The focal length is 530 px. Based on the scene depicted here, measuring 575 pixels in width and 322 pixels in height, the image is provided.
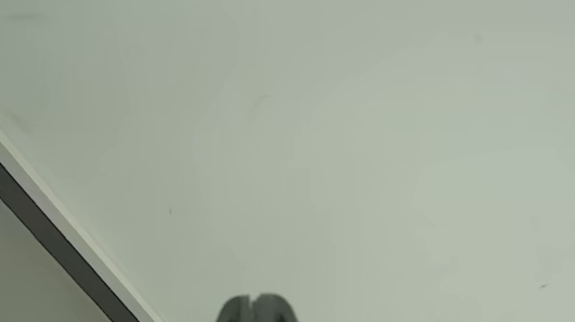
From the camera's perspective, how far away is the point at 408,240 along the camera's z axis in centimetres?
71.0

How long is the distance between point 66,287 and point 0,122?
24.6 cm

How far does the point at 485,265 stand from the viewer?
72.3 cm

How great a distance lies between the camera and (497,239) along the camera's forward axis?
27.85 inches

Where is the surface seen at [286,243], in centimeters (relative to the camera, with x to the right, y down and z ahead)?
(-0.1, 11.3, 71.7)

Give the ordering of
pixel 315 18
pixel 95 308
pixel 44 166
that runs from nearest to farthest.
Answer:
pixel 315 18 < pixel 44 166 < pixel 95 308

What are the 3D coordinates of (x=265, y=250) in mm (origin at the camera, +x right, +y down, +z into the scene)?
(-29, 123, 720)

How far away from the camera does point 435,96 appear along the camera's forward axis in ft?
2.07

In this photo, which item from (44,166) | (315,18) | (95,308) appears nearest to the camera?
(315,18)

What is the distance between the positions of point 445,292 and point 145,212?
0.43 metres

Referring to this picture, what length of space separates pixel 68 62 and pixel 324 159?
32.1 cm

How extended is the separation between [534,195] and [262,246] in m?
0.35

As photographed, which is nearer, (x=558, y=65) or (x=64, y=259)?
(x=558, y=65)

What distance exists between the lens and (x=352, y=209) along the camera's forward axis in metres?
0.69

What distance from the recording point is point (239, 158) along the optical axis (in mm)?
665

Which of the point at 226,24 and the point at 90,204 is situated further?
the point at 90,204

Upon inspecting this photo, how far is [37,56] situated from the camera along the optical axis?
24.31 inches

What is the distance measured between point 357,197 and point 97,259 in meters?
0.37

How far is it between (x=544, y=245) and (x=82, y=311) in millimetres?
649

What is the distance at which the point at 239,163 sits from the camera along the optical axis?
66.9 cm

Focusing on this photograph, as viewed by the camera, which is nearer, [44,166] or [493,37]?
[493,37]

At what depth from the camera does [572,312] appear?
753 millimetres

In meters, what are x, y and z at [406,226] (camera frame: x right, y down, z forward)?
(0.155, 0.087, 0.702)
